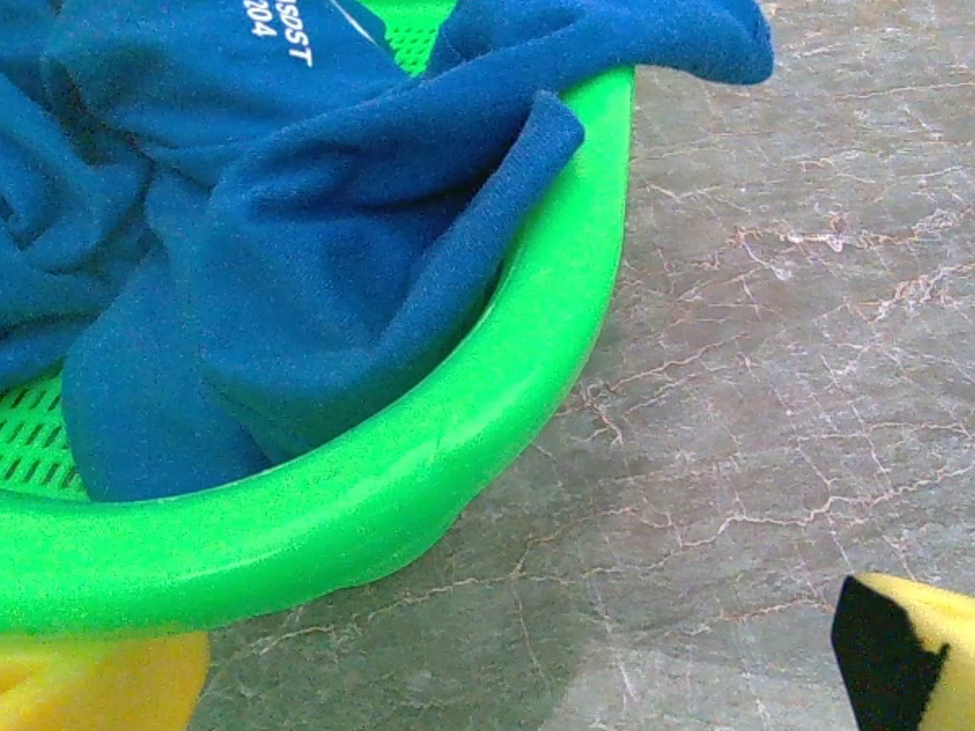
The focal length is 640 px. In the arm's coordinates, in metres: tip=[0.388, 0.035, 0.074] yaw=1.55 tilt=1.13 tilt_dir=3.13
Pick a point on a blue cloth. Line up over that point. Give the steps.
Blue cloth: at (334, 201)
Where the gripper would land: (530, 703)
Offset right in the image ≈ -0.032 m
Offset up in the image ≈ 0.066 m
Image right, in the arm's axes = (cos(yaw), sin(yaw)) = (cos(1.55), sin(1.55)) = (0.021, 1.000)
Image up, in the arm's axes = (-sin(yaw), cos(yaw)) = (-1.000, 0.021)
Move = offset right × image right + offset up × image up = -0.032 × (0.021, 1.000) + 0.066 × (-1.000, 0.021) = (-0.067, -0.031) m
New position = tip + move = (0.388, 0.035) + (-0.067, -0.031) = (0.321, 0.004) m
Length of the move = √((-0.067)² + (-0.031)²) = 0.074 m
Lined up already (within 0.02 m)? 0.074 ≥ 0.02, so no
